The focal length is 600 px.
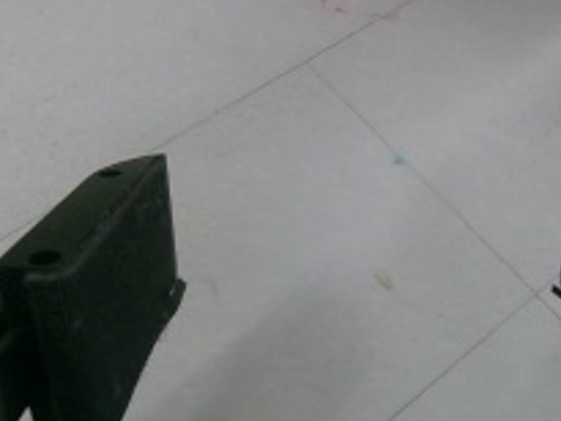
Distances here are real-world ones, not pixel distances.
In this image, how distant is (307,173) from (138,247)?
7.6 centimetres

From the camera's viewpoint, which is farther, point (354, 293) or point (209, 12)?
point (209, 12)

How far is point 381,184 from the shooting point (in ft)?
0.518

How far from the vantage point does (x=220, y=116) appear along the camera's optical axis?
6.70 inches

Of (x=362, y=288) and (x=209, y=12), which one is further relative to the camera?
(x=209, y=12)

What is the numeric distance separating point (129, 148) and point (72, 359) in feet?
0.322

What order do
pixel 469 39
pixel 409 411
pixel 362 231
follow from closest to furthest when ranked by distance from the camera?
pixel 409 411, pixel 362 231, pixel 469 39

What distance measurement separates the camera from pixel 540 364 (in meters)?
0.132

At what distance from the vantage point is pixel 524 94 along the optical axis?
172 millimetres

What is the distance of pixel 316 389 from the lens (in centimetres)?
13.2

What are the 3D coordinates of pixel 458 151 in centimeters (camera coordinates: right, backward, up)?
(4.9, -16.2, 1.6)

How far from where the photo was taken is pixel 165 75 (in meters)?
0.178

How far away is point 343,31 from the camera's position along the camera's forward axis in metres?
0.185

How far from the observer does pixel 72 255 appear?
7.6cm

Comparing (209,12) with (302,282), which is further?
(209,12)

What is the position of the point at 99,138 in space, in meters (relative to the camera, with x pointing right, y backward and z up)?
(-0.048, -0.167, 0.019)

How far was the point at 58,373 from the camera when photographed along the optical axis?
0.076 meters

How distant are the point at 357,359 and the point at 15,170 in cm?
10.2

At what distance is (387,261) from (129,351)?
0.248ft

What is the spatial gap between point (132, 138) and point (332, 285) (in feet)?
0.226

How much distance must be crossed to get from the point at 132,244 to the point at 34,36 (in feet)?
0.403

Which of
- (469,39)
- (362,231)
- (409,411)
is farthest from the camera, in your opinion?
(469,39)

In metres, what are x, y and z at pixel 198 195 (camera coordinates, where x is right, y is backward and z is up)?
(-0.021, -0.158, 0.004)
